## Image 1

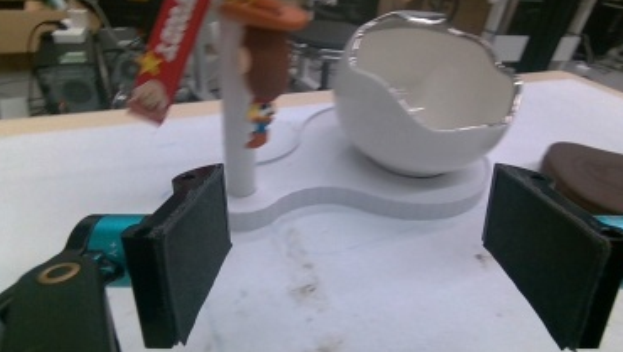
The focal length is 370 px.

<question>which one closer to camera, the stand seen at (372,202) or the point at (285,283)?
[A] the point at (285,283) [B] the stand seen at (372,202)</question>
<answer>A</answer>
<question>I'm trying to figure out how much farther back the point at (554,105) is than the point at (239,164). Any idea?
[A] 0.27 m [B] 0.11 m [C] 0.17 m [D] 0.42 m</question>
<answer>A</answer>
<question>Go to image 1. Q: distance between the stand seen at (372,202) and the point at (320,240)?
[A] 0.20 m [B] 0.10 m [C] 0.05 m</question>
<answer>C</answer>
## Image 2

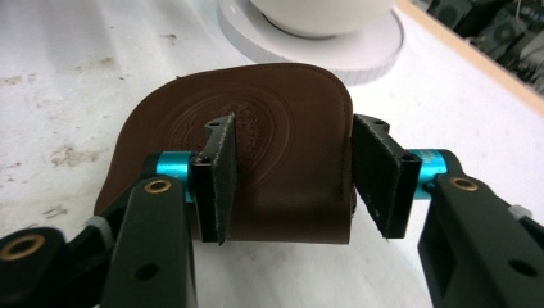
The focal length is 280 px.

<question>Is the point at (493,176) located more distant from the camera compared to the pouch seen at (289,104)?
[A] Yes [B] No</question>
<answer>A</answer>
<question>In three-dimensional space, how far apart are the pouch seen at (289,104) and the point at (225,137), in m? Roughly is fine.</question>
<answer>0.04 m</answer>
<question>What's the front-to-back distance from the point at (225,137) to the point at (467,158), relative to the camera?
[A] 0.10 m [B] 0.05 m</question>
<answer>A</answer>
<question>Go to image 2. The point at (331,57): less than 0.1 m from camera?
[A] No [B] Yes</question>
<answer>A</answer>
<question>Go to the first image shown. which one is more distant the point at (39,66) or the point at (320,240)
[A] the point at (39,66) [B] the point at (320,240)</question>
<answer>A</answer>
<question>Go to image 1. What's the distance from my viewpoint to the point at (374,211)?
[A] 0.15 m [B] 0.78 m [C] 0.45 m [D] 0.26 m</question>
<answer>D</answer>
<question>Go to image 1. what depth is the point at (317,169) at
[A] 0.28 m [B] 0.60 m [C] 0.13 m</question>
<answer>A</answer>
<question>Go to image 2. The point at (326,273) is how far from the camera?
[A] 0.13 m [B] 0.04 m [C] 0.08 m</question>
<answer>A</answer>
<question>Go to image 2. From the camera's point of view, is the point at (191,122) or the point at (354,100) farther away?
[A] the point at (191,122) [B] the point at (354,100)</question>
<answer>B</answer>
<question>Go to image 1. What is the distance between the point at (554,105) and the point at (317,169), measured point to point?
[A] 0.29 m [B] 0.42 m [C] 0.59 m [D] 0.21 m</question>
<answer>B</answer>
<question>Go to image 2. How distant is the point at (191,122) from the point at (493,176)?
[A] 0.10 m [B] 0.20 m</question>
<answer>B</answer>
